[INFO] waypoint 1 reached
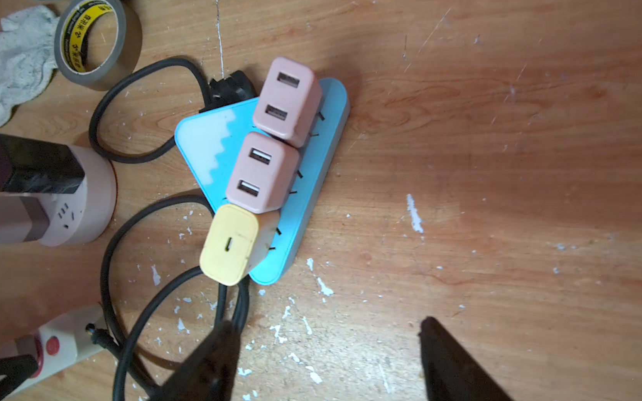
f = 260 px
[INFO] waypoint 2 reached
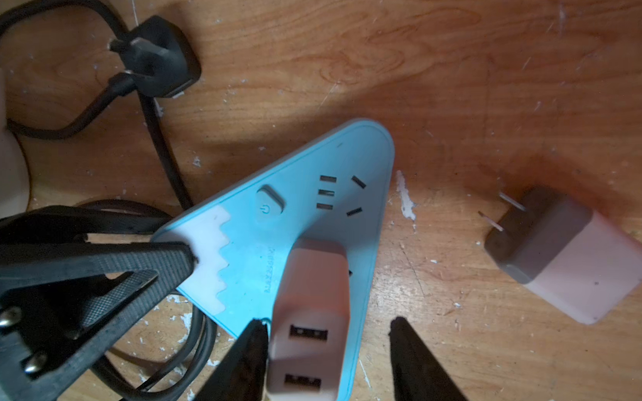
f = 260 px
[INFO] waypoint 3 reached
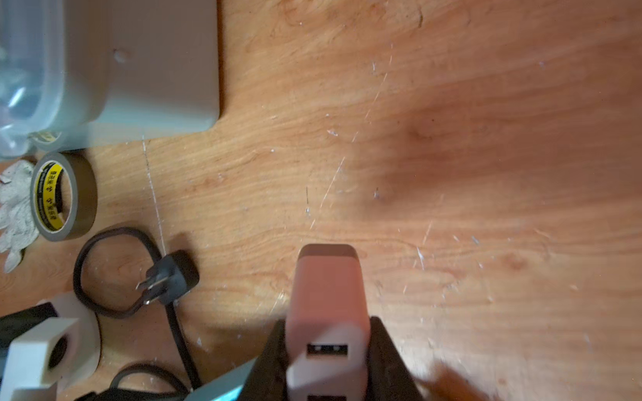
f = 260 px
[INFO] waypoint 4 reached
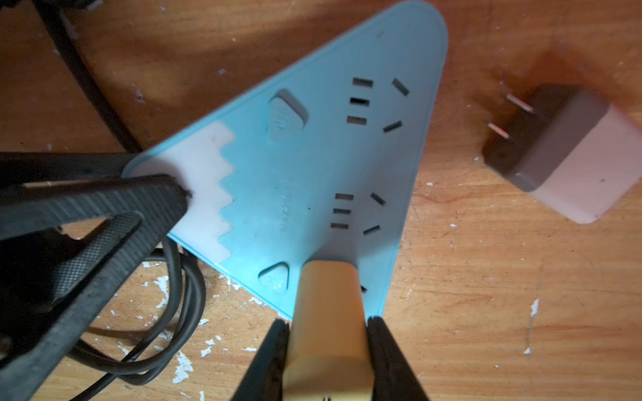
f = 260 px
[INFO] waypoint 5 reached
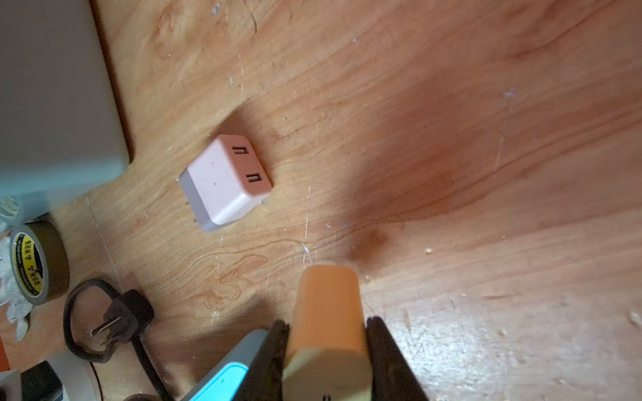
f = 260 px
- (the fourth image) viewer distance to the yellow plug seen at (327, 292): 0.096 metres
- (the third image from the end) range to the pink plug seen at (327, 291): 0.082 metres
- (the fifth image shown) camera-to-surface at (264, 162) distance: 0.166 metres
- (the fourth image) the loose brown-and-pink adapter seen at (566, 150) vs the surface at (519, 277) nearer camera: The loose brown-and-pink adapter seen at (566, 150)
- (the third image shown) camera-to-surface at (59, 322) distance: 0.193 metres
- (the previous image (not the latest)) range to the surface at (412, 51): 0.084 metres
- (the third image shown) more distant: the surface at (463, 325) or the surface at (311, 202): The surface at (311, 202)
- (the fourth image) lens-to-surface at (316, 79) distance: 0.088 metres
